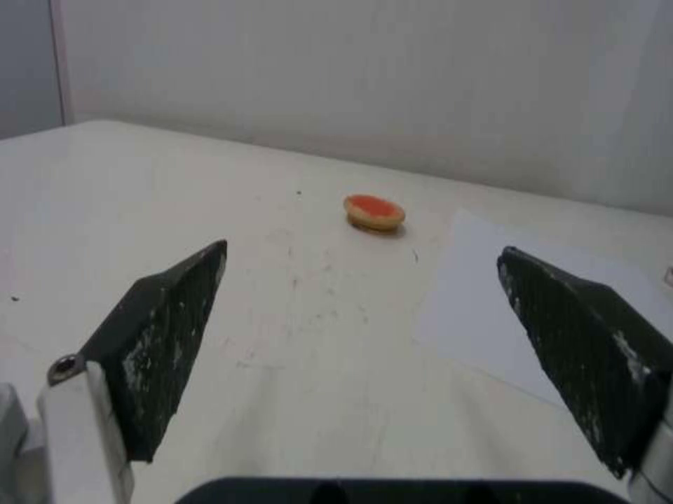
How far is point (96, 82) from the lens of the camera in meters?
0.566

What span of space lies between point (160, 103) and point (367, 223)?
17.37 inches

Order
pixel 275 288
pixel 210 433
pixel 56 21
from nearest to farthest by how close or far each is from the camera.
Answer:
pixel 210 433 → pixel 275 288 → pixel 56 21

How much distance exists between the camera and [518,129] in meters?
0.586

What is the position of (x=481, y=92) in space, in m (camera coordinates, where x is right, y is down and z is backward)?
(0.244, -0.203, -0.573)

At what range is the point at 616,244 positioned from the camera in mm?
437

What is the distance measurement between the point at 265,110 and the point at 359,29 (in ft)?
0.601

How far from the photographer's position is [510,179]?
60.4cm

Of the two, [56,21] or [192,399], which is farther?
[56,21]

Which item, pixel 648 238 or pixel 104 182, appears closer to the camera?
pixel 104 182

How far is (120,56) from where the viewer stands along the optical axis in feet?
1.832

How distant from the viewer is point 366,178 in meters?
0.509

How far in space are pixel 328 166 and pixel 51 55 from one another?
0.480 metres

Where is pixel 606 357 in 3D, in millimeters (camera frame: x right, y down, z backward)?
(64, 19, -81)

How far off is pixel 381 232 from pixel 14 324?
0.272 metres

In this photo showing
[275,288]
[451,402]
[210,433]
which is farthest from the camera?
[275,288]

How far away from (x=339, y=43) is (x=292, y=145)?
0.481 ft

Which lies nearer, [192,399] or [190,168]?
[192,399]

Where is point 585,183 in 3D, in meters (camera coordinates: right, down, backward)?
(0.445, -0.093, -0.607)

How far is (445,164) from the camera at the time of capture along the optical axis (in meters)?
0.597

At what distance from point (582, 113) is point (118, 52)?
30.93 inches

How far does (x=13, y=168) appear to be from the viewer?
348mm

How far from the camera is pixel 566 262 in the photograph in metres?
0.364
